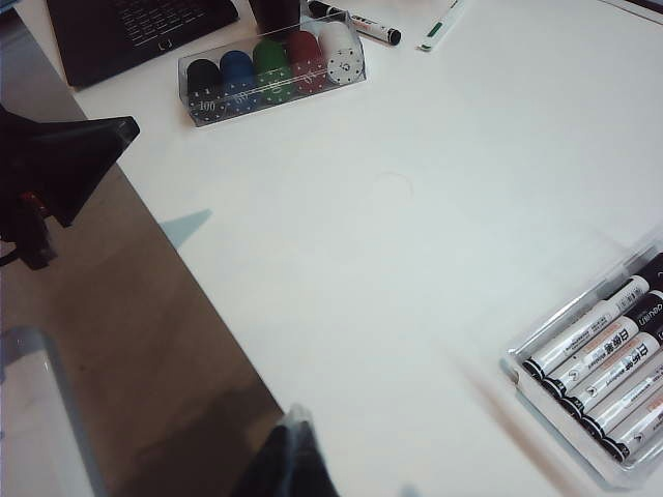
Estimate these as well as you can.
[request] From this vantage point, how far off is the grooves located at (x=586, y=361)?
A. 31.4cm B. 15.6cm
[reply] A
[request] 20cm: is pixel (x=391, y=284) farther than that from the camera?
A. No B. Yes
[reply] B
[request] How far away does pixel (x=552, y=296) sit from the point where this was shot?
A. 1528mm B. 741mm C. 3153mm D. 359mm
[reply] D
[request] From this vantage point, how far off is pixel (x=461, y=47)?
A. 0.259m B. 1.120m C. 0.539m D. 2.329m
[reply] C
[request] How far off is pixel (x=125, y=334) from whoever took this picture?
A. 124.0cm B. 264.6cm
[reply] A
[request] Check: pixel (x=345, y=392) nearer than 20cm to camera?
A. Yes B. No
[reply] B
